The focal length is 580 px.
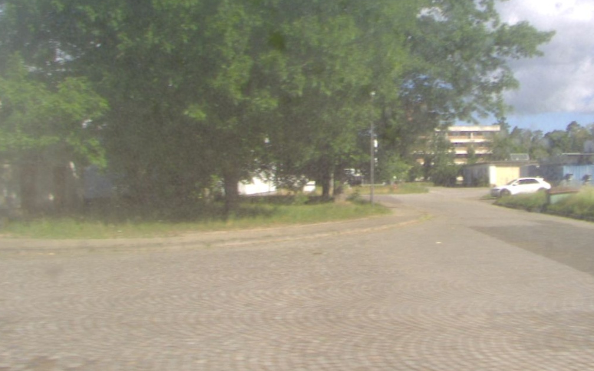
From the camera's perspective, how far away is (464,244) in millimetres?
13883

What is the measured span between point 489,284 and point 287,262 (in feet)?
13.8

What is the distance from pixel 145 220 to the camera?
17.8 m

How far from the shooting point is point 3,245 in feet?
45.7

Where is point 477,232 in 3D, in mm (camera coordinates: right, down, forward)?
(5469, 1375, 17075)

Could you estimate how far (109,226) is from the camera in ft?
52.5

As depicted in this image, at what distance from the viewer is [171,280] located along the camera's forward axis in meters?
9.32

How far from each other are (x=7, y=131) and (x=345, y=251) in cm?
819

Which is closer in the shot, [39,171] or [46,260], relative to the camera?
[46,260]

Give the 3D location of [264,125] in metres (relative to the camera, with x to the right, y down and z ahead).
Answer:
(-0.85, -1.60, 16.16)

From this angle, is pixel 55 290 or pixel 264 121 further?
pixel 264 121

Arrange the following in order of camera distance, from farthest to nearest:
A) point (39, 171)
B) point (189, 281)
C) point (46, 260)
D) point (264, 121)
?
point (39, 171) > point (264, 121) > point (46, 260) > point (189, 281)

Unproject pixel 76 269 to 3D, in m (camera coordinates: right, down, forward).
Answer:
(-3.89, 1.44, 10.63)

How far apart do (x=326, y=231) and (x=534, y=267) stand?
8.15m

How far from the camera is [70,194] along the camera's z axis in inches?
951

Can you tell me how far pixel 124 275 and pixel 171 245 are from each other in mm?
4530

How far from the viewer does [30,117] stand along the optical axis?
1431cm

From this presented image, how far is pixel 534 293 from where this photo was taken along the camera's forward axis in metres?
7.54

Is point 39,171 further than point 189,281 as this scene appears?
Yes

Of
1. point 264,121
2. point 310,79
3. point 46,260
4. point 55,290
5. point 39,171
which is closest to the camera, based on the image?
point 55,290

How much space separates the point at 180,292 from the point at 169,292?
0.50 ft

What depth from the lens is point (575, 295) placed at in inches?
291

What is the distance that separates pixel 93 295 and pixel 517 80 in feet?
75.5
